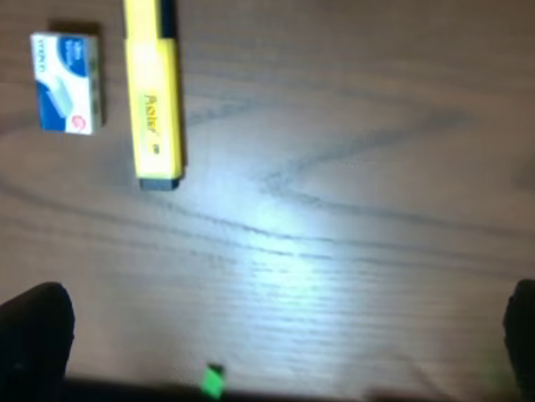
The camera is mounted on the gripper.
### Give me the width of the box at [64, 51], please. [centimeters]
I'd say 3.2cm.

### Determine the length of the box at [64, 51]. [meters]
About 0.051m, I think.

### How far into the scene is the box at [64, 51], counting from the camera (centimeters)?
Looks like 22.9cm.

